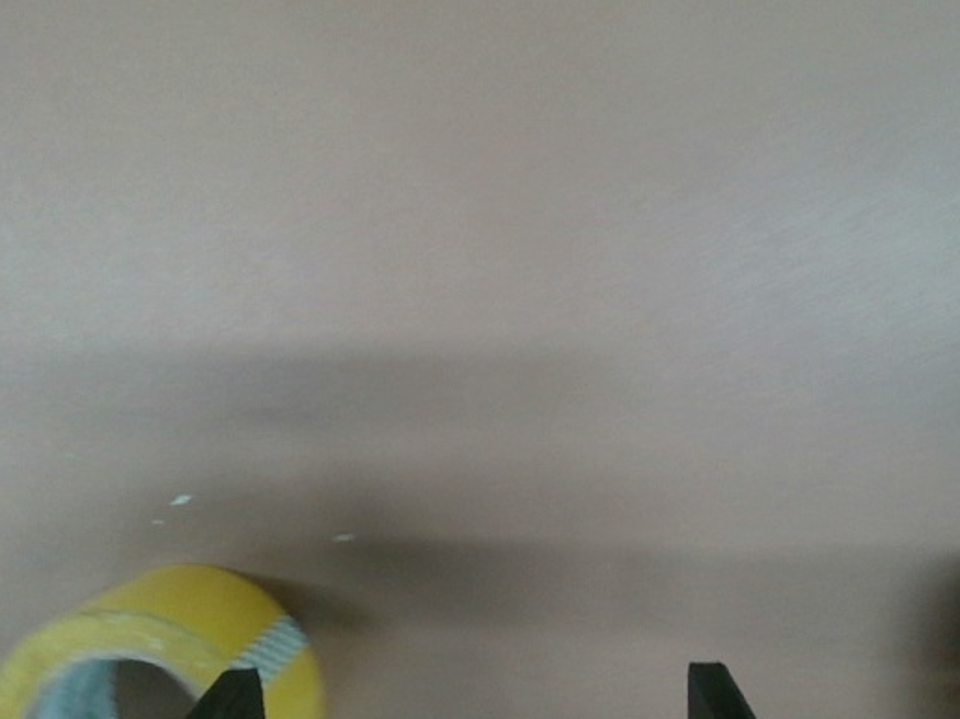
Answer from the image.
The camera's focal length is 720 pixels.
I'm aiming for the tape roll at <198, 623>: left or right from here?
Left.
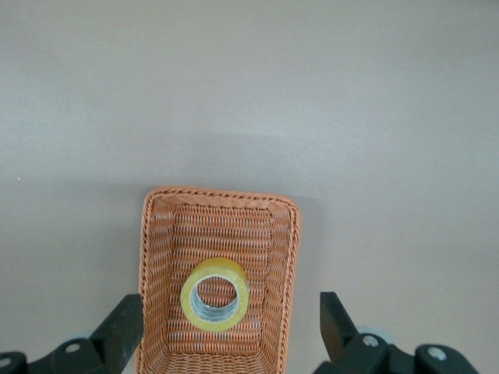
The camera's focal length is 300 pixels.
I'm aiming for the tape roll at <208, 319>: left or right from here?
Left.
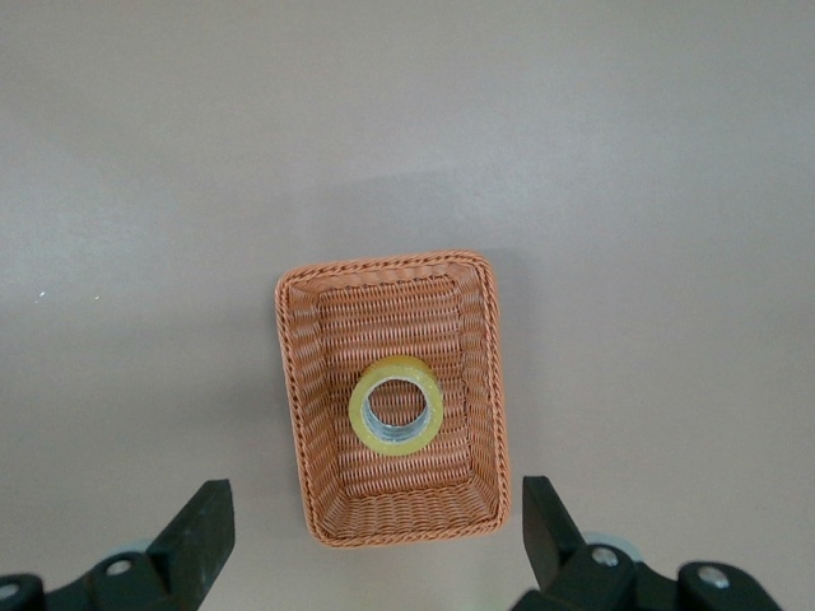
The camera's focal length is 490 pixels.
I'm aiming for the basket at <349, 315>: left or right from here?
Left.
